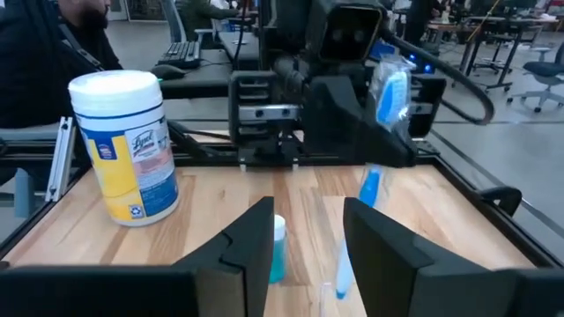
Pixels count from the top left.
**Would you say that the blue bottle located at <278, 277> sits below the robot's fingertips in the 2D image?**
yes

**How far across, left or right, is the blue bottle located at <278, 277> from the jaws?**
left: 0.014 meters

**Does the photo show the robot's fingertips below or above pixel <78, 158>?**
below

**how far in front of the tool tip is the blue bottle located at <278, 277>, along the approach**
roughly 0.189 meters

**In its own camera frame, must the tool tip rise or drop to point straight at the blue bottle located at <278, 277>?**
down

